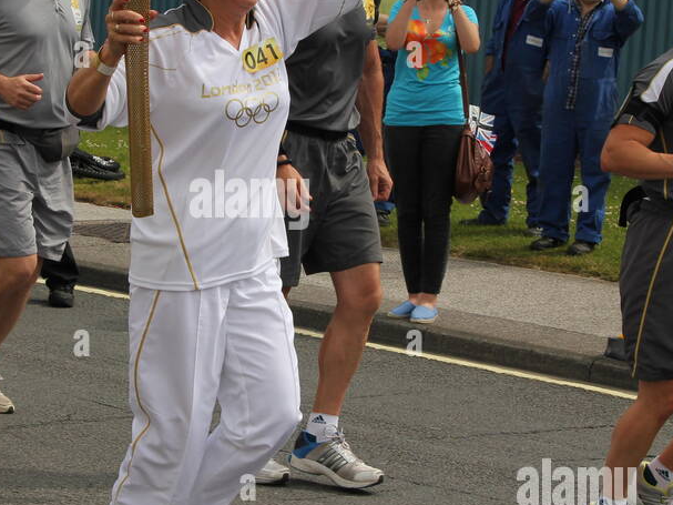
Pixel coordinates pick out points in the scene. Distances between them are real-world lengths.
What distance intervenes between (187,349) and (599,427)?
12.0 feet

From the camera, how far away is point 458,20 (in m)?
10.1

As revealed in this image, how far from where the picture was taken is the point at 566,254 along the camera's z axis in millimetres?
13013

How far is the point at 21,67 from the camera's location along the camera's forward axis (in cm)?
776

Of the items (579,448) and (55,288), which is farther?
(55,288)

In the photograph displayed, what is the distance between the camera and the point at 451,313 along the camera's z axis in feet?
35.2

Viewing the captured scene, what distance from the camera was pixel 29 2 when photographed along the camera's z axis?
25.5 feet

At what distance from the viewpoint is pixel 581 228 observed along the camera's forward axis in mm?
13128

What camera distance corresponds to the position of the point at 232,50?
5.28m

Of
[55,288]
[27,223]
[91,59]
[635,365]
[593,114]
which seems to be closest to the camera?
[91,59]

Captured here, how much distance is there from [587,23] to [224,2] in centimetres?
855

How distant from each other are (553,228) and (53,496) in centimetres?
737

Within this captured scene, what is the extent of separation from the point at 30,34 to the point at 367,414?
7.42ft

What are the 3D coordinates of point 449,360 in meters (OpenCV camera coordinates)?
(0.61, 0.58, 9.92)

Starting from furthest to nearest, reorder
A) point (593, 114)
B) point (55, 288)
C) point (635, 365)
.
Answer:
point (593, 114)
point (55, 288)
point (635, 365)

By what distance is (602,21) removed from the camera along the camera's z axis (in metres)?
13.4

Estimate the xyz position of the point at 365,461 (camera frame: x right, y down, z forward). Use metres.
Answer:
(0.12, 0.84, 7.41)

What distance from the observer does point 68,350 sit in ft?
31.0

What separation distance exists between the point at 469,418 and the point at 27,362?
2231 millimetres

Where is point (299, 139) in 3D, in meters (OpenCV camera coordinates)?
(-0.14, -0.43, 7.01)

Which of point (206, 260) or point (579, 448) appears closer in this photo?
point (206, 260)

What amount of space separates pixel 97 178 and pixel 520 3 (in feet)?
12.4

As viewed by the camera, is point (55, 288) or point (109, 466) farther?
point (55, 288)
